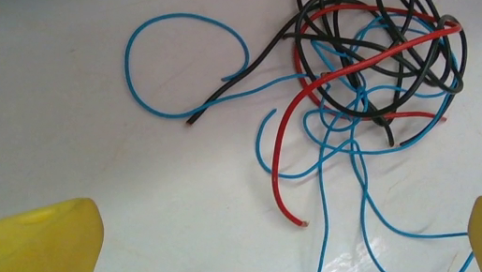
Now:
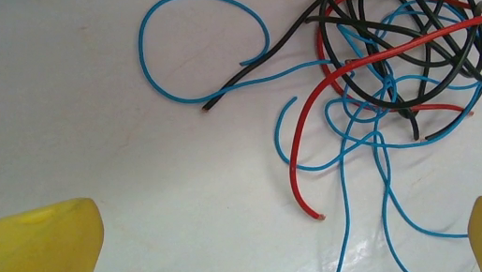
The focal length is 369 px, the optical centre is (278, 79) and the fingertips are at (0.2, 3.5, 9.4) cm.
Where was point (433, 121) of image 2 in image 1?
[408, 128]
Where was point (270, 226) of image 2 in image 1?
[253, 232]
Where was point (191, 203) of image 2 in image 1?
[177, 212]
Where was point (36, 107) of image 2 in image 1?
[29, 125]
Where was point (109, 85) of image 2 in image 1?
[97, 104]
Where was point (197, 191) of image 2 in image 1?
[183, 201]
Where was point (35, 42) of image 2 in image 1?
[26, 65]
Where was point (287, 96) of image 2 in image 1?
[267, 108]
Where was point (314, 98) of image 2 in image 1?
[291, 110]
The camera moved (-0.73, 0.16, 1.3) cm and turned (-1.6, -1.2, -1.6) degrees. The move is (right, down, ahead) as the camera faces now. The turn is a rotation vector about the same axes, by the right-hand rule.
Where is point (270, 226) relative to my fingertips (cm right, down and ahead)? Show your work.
Same point in image 1: (253, 232)
Lens distortion: small
With the camera's turn undone = (253, 232) rotated by (1.6, 1.2, 1.6) degrees = (257, 219)
Disparity in x = 257 − 270 = -13 px
Pixels from centre = 257 − 278 = -21 px
Depth = (focal length × move right − pixels from centre × move ahead) / disparity = (369 × (-0.73) − (-21) × 1.3) / (-13) = (-269.37 − (-27.3)) / (-13) = -242.07 / (-13) = 18.6 cm
Right of the camera = (x − centre x) × depth / focal length = (270 − 278) × 18.6 / 369 = -0.4 cm
Down from the camera = (y − centre y) × depth / focal length = (226 − 79) × 18.6 / 369 = 7.4 cm
From the fingertips = (right, down, depth) − fingertips = (-0.4, 7.4, 18.6) − (0.2, 3.5, 9.4) = (-0.6, 3.9, 9.2) cm
Between the fingers? no
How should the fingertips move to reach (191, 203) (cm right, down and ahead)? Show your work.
Same point in image 1: (177, 212)
Lens distortion: small
With the camera's turn undone = (177, 212) rotated by (1.6, 1.2, 1.6) degrees = (183, 197)
Disparity in x = 183 − 191 = -8 px, too small to triangulate
Depth by eye ≈ 17.2 cm
Right of the camera = (x − centre x) × depth / focal length = (191 − 278) × 17.2 / 369 = -4.1 cm
Down from the camera = (y − centre y) × depth / focal length = (203 − 79) × 17.2 / 369 = 5.8 cm
From the fingertips = (right, down, depth) − fingertips = (-4.1, 5.8, 17.2) − (0.2, 3.5, 9.4) = (-4.3, 2.3, 7.8) cm
Between the fingers? no
